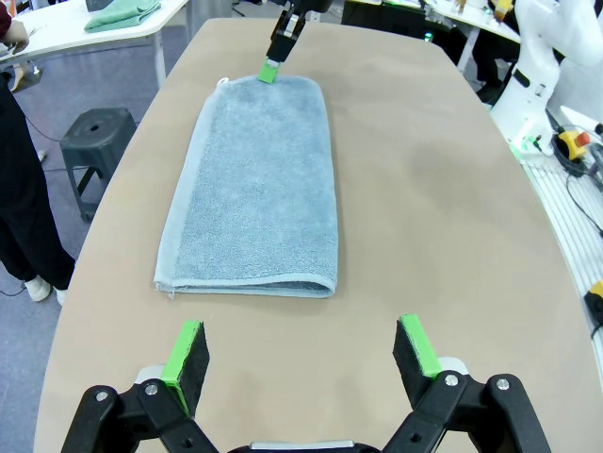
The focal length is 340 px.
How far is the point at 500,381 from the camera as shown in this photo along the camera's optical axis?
3.43 inches

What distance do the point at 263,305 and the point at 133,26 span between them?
0.813 meters

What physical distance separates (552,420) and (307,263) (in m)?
0.313

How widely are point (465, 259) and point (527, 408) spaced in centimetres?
30.7

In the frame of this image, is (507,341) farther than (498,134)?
No

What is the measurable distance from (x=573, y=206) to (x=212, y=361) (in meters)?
0.877

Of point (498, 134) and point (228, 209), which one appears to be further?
point (498, 134)

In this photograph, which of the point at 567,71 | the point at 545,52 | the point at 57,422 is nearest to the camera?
the point at 57,422

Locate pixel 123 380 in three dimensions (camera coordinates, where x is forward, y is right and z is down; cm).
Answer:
(24.2, -14.8, 12.5)

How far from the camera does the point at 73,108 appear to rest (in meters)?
1.906

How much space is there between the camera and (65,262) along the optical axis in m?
0.977

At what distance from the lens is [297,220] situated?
1.177ft

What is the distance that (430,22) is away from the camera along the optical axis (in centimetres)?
169.9

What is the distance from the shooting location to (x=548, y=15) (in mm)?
486

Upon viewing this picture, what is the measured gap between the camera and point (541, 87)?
606 millimetres

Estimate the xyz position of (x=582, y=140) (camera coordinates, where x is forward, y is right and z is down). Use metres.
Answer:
(0.704, 0.803, -0.262)

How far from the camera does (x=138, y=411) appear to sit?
0.274 feet

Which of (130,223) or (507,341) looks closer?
(507,341)

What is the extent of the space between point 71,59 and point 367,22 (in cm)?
271.2

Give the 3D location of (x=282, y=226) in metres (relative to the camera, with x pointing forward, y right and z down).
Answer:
(0.351, -0.018, -0.006)

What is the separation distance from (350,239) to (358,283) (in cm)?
5.2

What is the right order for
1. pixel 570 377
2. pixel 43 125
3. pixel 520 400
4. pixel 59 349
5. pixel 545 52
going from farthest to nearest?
1. pixel 43 125
2. pixel 545 52
3. pixel 570 377
4. pixel 59 349
5. pixel 520 400

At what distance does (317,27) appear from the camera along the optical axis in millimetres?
715
